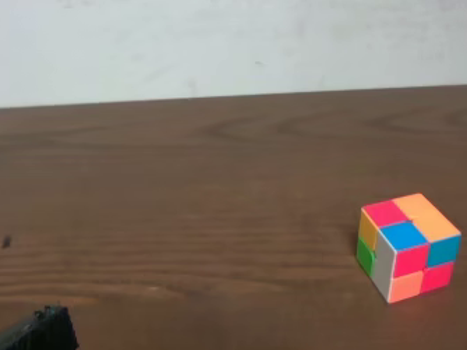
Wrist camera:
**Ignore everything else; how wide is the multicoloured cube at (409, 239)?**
It's about 0.073 m across.

